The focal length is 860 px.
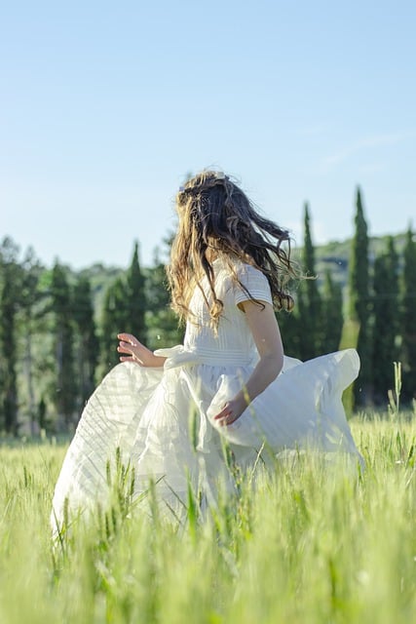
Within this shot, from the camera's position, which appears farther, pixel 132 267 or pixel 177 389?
pixel 132 267

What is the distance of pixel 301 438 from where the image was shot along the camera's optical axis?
10.8 feet

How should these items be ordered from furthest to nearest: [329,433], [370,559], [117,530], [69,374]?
[69,374] > [329,433] > [117,530] > [370,559]

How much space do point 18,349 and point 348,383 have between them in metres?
36.8

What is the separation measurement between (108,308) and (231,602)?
39683 millimetres

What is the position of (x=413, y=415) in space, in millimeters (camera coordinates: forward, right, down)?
(4621, 1100, 555)

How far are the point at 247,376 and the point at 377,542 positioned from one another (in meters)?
2.37

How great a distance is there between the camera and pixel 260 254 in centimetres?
374

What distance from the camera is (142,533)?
58.2 inches

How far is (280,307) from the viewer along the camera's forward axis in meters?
3.90

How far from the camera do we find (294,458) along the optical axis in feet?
10.3

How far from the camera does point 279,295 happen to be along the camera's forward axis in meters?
3.84

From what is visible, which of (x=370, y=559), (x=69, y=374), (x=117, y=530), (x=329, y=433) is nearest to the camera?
(x=370, y=559)

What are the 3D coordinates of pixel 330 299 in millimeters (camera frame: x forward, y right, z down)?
(40812, 5803, -576)

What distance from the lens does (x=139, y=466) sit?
3408 millimetres

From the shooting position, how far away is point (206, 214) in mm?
3738

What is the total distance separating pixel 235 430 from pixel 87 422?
0.91 m

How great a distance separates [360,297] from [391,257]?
4.47m

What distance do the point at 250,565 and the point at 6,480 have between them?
7.23 ft

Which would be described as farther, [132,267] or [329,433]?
[132,267]

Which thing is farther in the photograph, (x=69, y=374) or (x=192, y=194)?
(x=69, y=374)

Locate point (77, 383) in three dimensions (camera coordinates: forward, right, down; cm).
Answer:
(4100, -620, 340)

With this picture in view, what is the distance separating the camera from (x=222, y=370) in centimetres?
372
